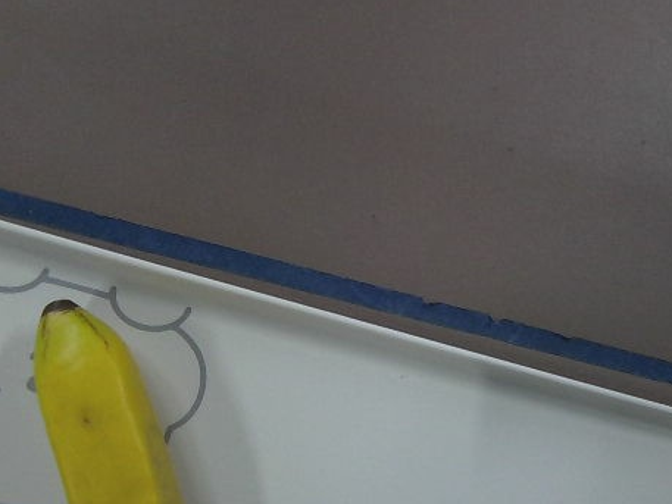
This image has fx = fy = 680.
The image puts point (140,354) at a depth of 26.6 centimeters.
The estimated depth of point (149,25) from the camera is 29.3 centimeters.
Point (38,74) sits 28.3 centimeters from the camera.
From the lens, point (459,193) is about 29.9 centimeters away.
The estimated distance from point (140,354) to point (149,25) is 13.6 centimeters.
